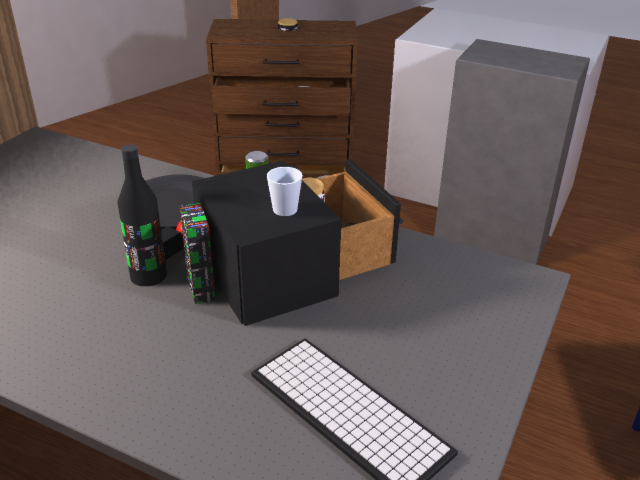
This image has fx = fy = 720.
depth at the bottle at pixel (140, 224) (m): 1.41
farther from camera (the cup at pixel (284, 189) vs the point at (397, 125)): point at (397, 125)
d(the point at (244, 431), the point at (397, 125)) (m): 2.23
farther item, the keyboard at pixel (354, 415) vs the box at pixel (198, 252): box
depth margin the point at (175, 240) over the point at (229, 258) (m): 0.21
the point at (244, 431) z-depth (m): 1.19
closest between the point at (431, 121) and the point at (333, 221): point at (333, 221)
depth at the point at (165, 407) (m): 1.23
